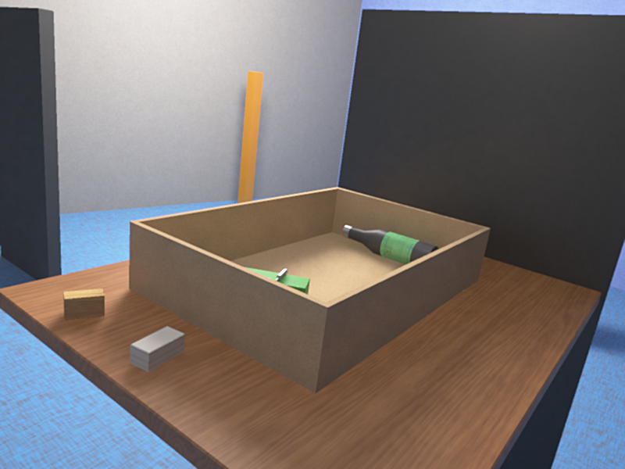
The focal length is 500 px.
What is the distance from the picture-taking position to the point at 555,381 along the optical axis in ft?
3.971

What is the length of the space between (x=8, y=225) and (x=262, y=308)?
2396mm

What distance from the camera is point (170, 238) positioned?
0.760 metres

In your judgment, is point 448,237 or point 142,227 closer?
point 142,227

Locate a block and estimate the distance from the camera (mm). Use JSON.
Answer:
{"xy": [83, 304], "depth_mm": 730}

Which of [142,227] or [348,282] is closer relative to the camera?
[142,227]

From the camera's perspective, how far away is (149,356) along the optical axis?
62.2 cm

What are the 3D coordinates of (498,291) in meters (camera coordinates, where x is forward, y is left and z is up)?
(1.044, -0.388, -0.120)

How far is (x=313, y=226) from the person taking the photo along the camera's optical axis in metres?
1.229

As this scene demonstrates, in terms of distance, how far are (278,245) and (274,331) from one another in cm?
49.3

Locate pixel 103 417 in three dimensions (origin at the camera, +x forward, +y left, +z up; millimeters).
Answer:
(1584, 663, -579)

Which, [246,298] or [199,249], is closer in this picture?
[246,298]

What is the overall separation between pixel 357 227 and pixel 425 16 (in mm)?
559

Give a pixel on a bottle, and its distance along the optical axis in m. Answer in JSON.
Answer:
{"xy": [390, 244], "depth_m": 1.120}

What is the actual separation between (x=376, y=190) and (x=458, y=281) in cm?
50.6

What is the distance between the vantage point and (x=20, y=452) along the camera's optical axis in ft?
4.608

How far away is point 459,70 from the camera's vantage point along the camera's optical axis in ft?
4.031

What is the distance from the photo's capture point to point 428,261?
0.820 metres

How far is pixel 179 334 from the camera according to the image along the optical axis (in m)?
0.671
